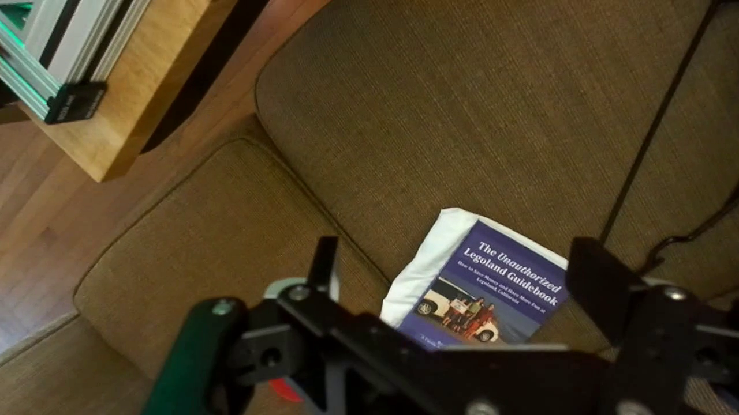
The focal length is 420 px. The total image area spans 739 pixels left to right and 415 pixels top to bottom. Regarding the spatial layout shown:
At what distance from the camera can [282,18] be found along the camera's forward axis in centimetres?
90.9

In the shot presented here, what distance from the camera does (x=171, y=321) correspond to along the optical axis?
0.76m

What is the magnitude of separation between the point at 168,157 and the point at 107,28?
852 mm

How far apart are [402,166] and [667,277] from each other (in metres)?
0.36

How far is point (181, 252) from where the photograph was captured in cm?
69.9

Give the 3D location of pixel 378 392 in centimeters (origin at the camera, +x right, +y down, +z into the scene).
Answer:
(0.1, 3.6, 8.2)

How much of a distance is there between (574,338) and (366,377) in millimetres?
606

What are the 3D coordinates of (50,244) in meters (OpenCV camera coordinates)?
(-1.042, 0.114, 1.376)

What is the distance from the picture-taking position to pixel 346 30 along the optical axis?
50.8cm

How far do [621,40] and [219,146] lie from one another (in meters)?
0.52

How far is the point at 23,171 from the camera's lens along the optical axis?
1312mm

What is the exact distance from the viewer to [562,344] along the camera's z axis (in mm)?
605

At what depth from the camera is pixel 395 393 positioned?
0.08 m

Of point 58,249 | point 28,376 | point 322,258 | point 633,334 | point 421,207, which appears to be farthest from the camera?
point 58,249

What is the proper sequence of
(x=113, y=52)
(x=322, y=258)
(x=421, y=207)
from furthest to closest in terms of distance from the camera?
(x=421, y=207) > (x=113, y=52) > (x=322, y=258)

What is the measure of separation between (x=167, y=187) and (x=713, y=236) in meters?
0.75

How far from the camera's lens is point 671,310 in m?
0.11

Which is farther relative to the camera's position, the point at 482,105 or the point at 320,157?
the point at 320,157

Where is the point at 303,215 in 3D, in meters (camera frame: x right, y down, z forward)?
(-0.100, 0.010, 0.625)

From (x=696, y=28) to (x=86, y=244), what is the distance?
1.55 metres

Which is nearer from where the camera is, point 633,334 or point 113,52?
point 633,334

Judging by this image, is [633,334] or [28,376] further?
[28,376]

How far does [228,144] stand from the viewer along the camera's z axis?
0.61 meters
